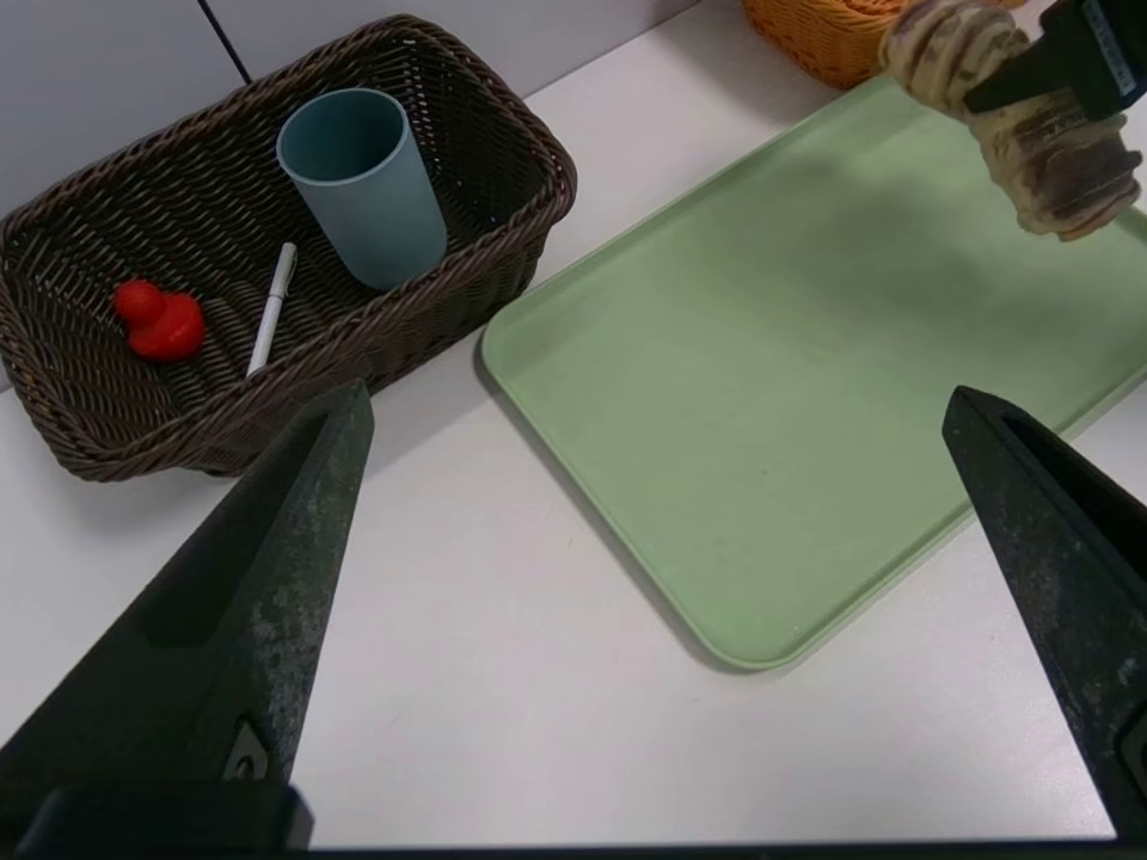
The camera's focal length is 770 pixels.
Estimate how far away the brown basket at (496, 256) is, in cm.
39.8
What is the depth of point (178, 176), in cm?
45.6
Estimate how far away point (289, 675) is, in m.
0.09
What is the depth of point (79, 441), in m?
0.36
